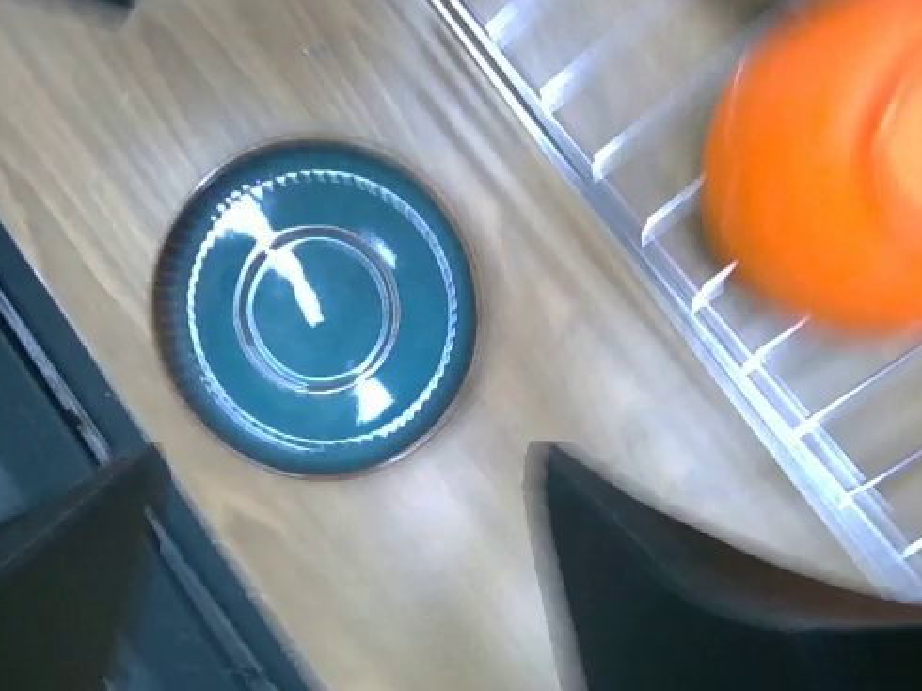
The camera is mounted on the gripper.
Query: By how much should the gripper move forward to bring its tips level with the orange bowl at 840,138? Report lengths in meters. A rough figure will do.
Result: Approximately 0.09 m
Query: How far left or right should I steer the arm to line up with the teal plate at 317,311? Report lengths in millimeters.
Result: Left: 17 mm
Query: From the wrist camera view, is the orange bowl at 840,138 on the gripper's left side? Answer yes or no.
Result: No
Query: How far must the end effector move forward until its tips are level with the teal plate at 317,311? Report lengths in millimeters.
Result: Approximately 134 mm
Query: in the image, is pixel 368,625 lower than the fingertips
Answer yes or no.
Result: Yes
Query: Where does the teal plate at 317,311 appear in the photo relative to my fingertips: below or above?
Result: Above
